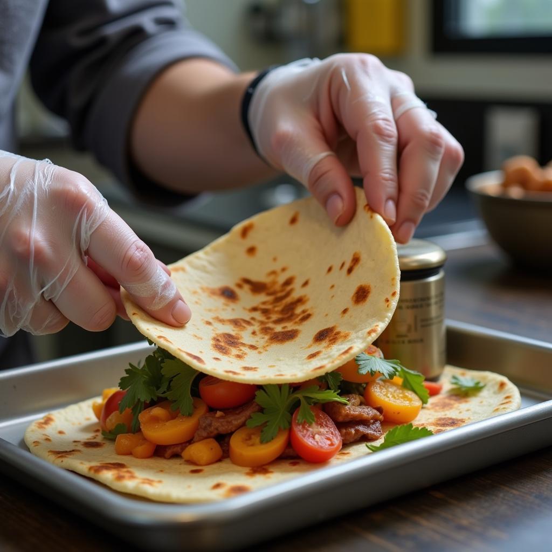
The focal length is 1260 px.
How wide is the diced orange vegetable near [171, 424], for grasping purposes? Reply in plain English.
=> That'd be about 2.2cm.
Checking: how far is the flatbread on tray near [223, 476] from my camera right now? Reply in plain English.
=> Its depth is about 59.8cm.
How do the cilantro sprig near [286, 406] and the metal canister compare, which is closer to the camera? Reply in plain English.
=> The cilantro sprig is the nearer one.
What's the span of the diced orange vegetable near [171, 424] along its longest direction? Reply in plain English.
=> 3.5cm, roughly.
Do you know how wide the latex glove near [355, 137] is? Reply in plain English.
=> 8.8cm or so.
